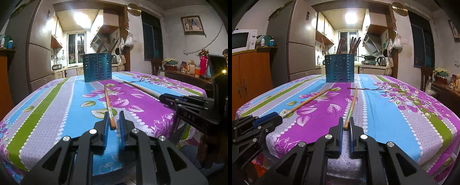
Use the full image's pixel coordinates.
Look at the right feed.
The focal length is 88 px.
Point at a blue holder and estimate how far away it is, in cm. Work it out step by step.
Location: (339, 68)
Opposite edges: (325, 68), (354, 67)
Size in pixels = √((354 - 325)² + (68 - 67)²) = 29 px
Real size ≈ 14.0 cm
Depth = focal length × real size / size in pixels = 88 × 14.0 / 29 = 42.5 cm
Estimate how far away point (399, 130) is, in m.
0.105
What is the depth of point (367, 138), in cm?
7.6
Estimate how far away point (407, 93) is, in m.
0.247
